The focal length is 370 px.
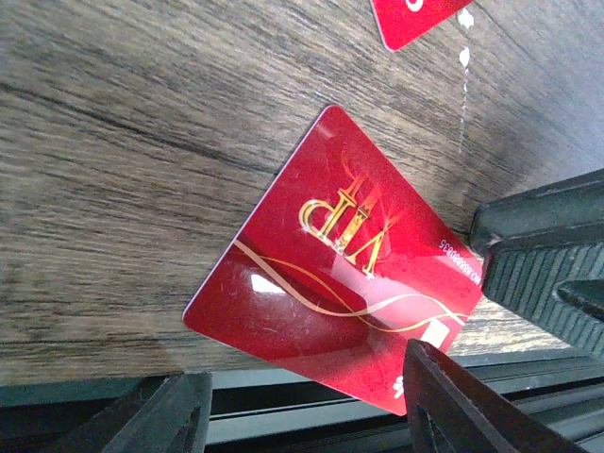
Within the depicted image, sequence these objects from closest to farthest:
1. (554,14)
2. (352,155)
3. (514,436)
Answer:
(514,436)
(352,155)
(554,14)

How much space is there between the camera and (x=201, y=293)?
0.072 m

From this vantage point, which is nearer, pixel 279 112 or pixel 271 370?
pixel 279 112

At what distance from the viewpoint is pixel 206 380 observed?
0.282 ft

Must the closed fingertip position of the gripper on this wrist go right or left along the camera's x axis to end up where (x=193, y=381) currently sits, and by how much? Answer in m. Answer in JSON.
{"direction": "left", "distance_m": 0.025}

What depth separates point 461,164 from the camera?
0.099 metres

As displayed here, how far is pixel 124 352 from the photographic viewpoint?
0.067m

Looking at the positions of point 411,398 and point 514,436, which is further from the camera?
point 411,398

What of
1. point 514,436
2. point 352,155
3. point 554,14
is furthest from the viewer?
point 554,14

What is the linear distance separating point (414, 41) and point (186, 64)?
0.165 ft

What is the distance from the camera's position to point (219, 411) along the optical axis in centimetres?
9.0

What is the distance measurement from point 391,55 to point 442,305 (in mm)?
73

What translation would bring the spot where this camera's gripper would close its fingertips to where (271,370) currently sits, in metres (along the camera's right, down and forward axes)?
(-0.009, 0.001, -0.003)

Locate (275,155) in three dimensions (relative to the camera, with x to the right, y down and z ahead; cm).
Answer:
(-0.6, -1.4, 7.2)

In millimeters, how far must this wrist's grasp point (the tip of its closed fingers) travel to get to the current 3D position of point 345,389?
15

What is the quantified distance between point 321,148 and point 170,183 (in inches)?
1.21

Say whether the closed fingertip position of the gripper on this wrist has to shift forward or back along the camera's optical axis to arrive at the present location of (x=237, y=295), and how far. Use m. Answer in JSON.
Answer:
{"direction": "back", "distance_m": 0.019}

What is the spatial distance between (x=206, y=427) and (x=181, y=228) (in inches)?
2.03

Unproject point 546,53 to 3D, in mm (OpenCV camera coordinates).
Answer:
(69, -51, 105)

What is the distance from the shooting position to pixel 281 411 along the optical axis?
100 mm

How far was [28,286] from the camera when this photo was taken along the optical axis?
2.24 inches

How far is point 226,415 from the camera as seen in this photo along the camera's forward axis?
0.298ft

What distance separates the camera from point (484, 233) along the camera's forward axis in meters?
0.104

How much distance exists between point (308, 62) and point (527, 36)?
0.226ft

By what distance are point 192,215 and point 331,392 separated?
6.9cm

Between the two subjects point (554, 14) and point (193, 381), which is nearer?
point (193, 381)

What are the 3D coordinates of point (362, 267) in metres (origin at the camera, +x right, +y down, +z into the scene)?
(0.014, 0.009, 0.091)
